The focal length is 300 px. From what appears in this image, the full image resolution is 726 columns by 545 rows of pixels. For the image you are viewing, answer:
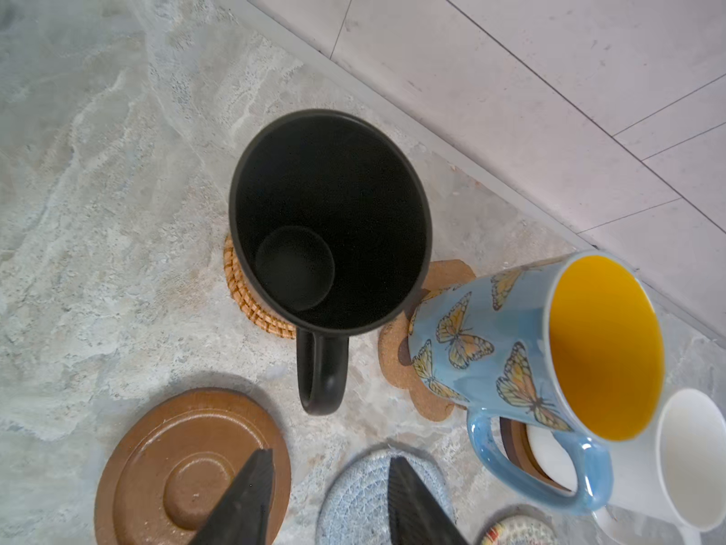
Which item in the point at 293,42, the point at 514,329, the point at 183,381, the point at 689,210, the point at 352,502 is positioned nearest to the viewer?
the point at 514,329

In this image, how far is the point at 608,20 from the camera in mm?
225

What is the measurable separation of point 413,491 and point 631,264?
0.466 metres

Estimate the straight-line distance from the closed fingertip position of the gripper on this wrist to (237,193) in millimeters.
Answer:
94

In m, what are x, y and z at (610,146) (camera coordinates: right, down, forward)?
(0.210, -0.100, 0.296)

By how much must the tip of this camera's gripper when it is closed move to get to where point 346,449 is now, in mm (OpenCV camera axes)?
(-1, 67, 128)

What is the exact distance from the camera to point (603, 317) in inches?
7.31

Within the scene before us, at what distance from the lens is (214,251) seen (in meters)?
0.205

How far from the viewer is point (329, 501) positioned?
20.3cm

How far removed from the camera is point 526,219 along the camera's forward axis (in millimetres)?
337

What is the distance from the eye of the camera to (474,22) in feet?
0.806

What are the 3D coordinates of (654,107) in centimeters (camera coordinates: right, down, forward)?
(21.4, -11.4, 26.1)

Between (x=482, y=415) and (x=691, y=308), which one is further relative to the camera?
(x=691, y=308)

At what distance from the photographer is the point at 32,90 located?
0.583ft

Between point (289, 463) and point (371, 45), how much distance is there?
1.042 feet

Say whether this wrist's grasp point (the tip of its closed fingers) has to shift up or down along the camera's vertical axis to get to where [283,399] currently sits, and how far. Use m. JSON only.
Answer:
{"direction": "down", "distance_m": 0.028}

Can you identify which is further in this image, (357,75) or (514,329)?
(357,75)

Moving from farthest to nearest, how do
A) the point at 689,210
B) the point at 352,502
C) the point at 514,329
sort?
the point at 689,210 → the point at 352,502 → the point at 514,329

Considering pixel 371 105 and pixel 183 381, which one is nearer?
pixel 183 381

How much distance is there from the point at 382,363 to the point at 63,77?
28.7 cm

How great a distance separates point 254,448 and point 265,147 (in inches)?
6.55

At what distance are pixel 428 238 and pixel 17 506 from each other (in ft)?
0.836

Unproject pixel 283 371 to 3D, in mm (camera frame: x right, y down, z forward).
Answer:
(-58, 66, 210)

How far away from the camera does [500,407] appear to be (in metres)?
0.178

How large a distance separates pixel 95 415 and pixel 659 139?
0.449 metres

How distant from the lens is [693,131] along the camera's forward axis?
268 mm

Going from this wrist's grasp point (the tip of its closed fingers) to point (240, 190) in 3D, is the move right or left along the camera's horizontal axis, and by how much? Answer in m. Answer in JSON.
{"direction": "left", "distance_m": 0.038}
